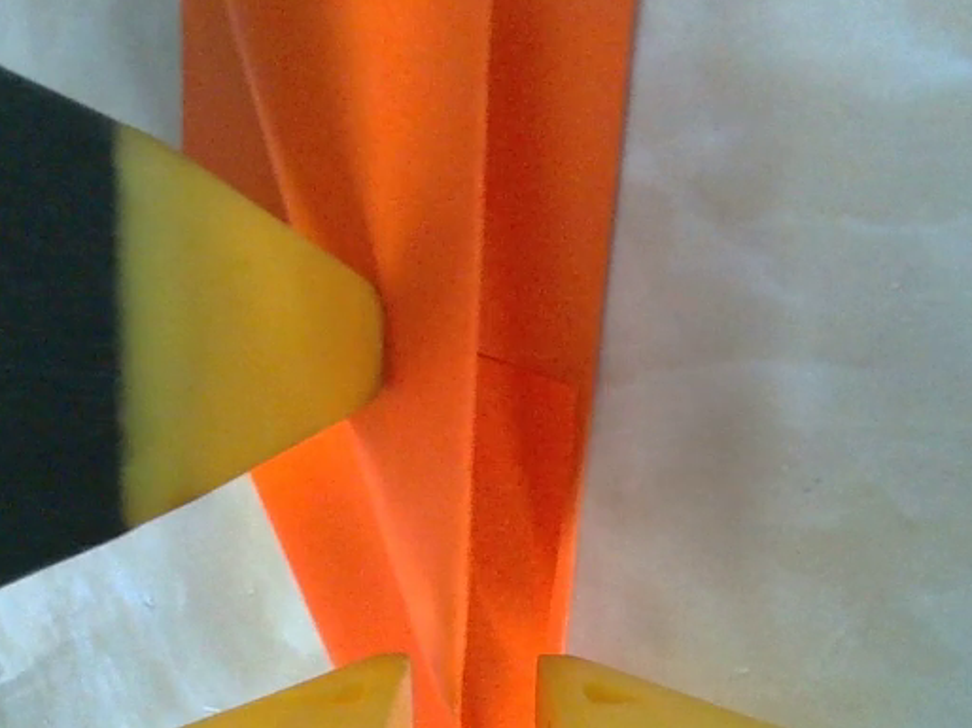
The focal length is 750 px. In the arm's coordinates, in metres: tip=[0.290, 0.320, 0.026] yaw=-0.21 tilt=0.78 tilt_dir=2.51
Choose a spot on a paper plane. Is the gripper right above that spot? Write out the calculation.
Paper plane: pixel (528, 176)
Spot straight below the gripper: (526, 661)
Error right in the picture ≈ -0.001 m
Error up in the picture ≈ 0.063 m
Picture right, in the arm's axes = (cos(yaw), sin(yaw)) = (cos(-0.21), sin(-0.21)) = (0.978, -0.208)
Picture up, in the arm's axes = (-sin(yaw), cos(yaw)) = (0.208, 0.978)
Move = error right · picture right + error up · picture up = -0.001 · (0.978, -0.208) + 0.063 · (0.208, 0.978) = (0.012, 0.062) m
Goal = tip + move = (0.290, 0.320) + (0.012, 0.062) = (0.302, 0.382) m
Length of the move = √(0.012² + 0.062²) = 0.063 m
Lined up (within 0.02 m)? 0.063 ≥ 0.02, so no
